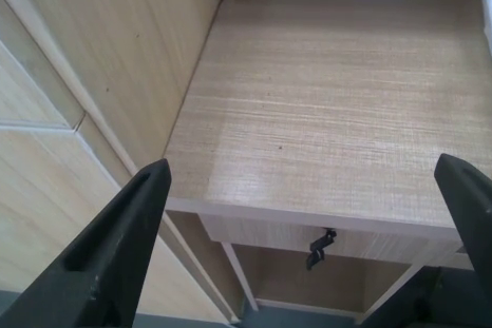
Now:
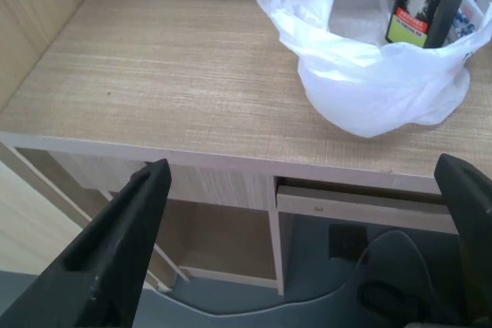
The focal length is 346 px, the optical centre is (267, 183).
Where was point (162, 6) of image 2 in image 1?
[302, 38]
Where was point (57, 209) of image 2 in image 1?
[182, 265]
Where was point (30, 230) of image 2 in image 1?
hidden
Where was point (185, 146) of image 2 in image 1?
[395, 215]
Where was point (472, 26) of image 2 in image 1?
out of view
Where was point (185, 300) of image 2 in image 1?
out of view
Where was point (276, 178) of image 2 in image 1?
hidden
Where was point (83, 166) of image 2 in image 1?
[236, 225]
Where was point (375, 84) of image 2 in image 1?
out of view
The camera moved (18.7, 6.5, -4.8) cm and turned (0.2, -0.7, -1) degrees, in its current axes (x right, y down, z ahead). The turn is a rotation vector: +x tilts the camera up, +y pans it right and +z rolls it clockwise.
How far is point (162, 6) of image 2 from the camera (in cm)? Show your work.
In image 1: (302, 38)
Lens distortion: small
Corrected for the turn = (302, 38) rotated by (-0.2, 0.7, 1) degrees = (309, 40)
Parallax in x = 309 − 162 = 147 px
Pixels from centre = 309 − 267 = 42 px
Depth = (focal length × move right − pixels from centre × move ahead) ÷ parallax = (346 × 18.7 − 42 × (-4.8)) ÷ 147 = (6470.2 − (-201.6)) ÷ 147 = 6671.8 ÷ 147 = 45.4 cm
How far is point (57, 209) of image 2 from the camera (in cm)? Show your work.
In image 1: (182, 265)
Lens distortion: small
Corrected for the turn = (182, 265) rotated by (-0.2, 0.7, 1) degrees = (185, 265)
Parallax in x = 185 − 57 = 128 px
Pixels from centre = 185 − 267 = -82 px
Depth = (focal length × move right − pixels from centre × move ahead) ÷ parallax = (346 × 18.7 − (-82) × (-4.8)) ÷ 128 = (6470.2 − 393.6) ÷ 128 = 6076.6 ÷ 128 = 47.5 cm
